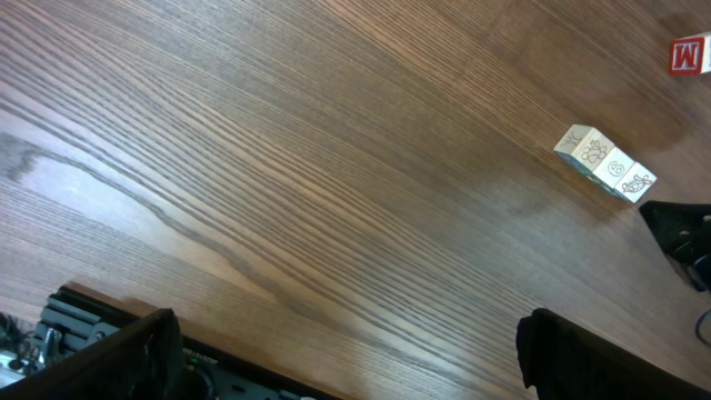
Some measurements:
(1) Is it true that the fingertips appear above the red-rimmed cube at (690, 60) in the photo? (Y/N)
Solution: N.
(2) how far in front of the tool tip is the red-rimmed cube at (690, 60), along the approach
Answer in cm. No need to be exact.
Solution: Looks like 27 centimetres.
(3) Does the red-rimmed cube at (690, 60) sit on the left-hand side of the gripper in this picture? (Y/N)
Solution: N
